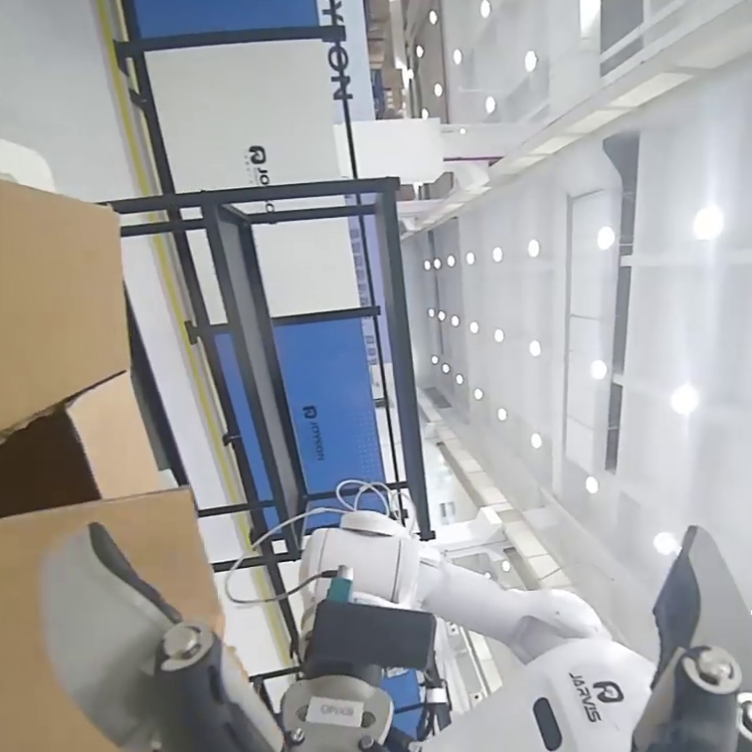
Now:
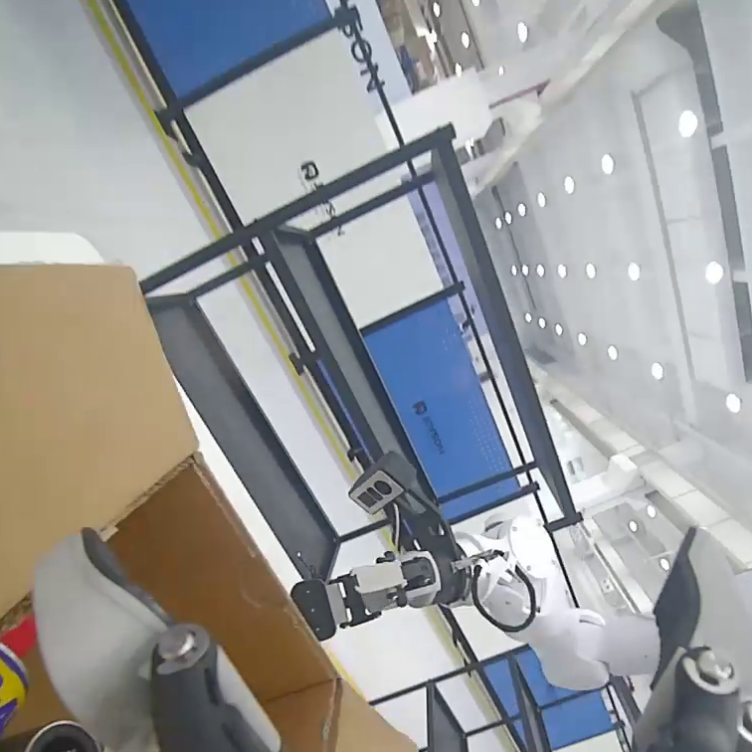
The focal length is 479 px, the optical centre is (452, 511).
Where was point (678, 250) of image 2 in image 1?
[574, 340]
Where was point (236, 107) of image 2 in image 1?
[200, 70]
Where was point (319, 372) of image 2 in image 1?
[213, 347]
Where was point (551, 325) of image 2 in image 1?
[453, 373]
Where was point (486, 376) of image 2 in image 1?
[382, 403]
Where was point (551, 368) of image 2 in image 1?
[445, 413]
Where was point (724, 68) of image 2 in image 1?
[643, 202]
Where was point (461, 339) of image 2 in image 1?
[365, 360]
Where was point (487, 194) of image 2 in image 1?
[423, 235]
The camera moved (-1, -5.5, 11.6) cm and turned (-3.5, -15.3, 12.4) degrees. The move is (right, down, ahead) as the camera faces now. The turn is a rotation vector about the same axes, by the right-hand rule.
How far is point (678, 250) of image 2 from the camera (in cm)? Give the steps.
Match in image 1: (574, 340)
Lens distortion: too large to triangulate
Depth ≈ 512.7 cm
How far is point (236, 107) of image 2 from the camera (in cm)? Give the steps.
Match in image 1: (200, 70)
Lens distortion: too large to triangulate
Depth ≈ 222.4 cm
